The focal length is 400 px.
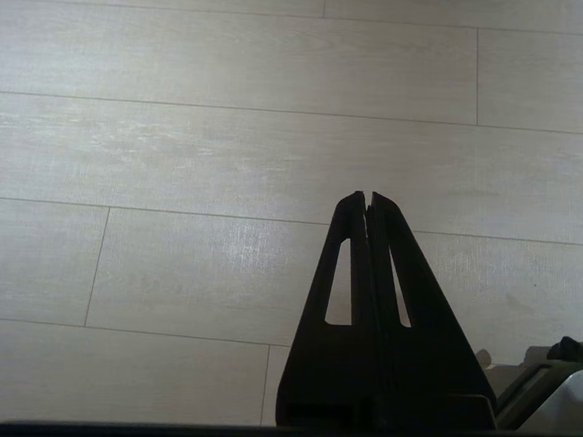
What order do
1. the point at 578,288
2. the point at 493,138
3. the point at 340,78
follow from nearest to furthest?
the point at 578,288, the point at 493,138, the point at 340,78

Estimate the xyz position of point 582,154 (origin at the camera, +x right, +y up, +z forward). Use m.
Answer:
(0.498, 0.111, 0.635)

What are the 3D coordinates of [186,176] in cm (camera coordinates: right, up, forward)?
(-17.7, 7.2, 70.6)

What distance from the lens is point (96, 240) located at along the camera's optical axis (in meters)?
0.698

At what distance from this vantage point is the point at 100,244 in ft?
2.283

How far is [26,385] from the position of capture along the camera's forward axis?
657 millimetres

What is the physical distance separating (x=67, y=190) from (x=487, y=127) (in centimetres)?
73.4

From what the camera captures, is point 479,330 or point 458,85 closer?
point 479,330

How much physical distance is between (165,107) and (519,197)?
63.3 cm

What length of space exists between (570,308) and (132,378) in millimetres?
692

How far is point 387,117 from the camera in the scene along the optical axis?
2.264 ft

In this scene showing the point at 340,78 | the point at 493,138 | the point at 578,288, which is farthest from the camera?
the point at 340,78

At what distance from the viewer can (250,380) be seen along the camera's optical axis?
0.613 meters

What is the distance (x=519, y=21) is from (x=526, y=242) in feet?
1.355

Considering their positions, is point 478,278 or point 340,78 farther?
point 340,78

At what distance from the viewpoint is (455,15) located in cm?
71.6

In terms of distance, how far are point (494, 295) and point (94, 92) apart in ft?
2.552

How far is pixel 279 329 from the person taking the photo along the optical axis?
0.627m

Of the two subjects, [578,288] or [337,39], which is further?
[337,39]

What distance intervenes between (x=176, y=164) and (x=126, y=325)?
27.7 centimetres

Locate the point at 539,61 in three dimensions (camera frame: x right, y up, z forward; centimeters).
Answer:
(44.7, 28.3, 67.9)

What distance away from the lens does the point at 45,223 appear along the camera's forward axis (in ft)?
2.348

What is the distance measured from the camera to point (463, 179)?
25.60 inches
